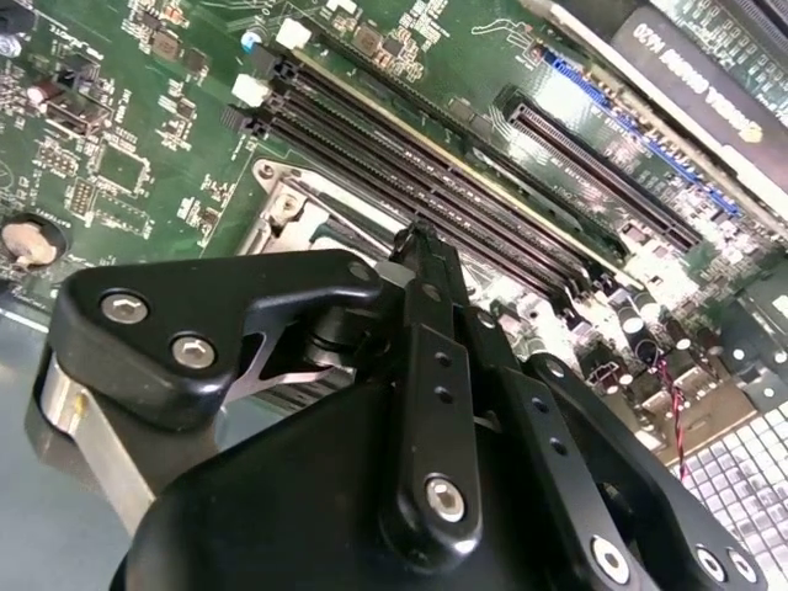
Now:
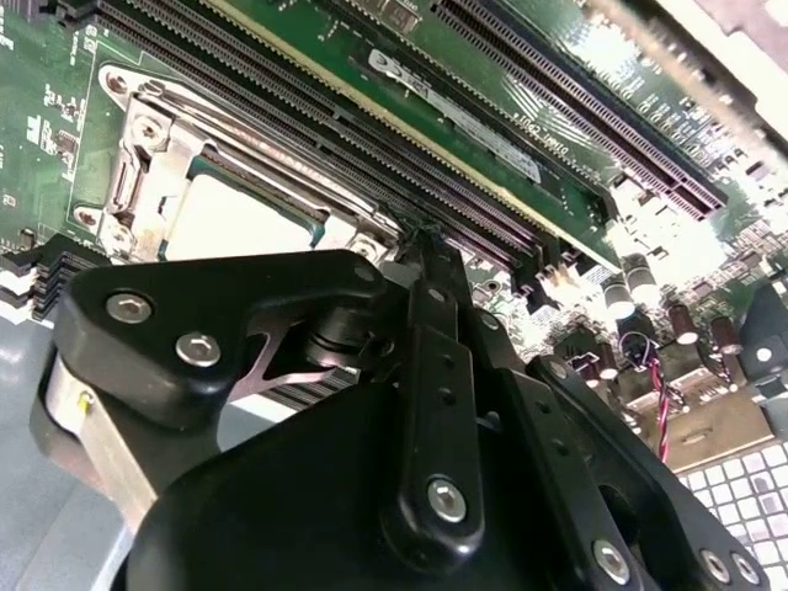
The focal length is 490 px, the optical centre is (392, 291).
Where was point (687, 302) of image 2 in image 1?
[678, 317]
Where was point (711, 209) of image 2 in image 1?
[692, 245]
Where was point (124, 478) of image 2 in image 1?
on the gripper
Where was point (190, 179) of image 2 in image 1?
[311, 242]
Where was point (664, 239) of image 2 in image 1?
[659, 270]
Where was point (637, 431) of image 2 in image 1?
[648, 428]
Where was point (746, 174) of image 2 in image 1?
[711, 220]
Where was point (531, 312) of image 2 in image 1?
[570, 329]
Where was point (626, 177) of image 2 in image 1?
[631, 226]
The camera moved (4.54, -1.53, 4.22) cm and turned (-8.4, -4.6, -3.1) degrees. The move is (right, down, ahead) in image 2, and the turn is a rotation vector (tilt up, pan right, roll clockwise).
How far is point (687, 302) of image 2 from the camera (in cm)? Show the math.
In image 1: (678, 317)
Lens distortion: small
With the camera's turn undone = (678, 317) rotated by (8.4, 4.6, 3.1) degrees = (734, 262)
Disparity in x = 734 - 687 = 47 px
Pixels from centre = 734 - 392 = 342 px
Depth = (focal length * move right - pixels from centre * move ahead) / disparity = (490 * 4.54 - 342 * 4.22) / 47 = (2224.6 - 1443.24) / 47 = 781.36 / 47 = 16.6 cm
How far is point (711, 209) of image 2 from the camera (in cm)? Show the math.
In image 1: (692, 245)
Lens distortion: small
With the camera's turn undone = (692, 245) rotated by (8.4, 4.6, 3.1) degrees = (761, 185)
Disparity in x = 761 - 711 = 50 px
Pixels from centre = 761 - 392 = 369 px
Depth = (focal length * move right - pixels from centre * move ahead) / disparity = (490 * 4.54 - 369 * 4.22) / 50 = (2224.6 - 1557.18) / 50 = 667.42 / 50 = 13.3 cm
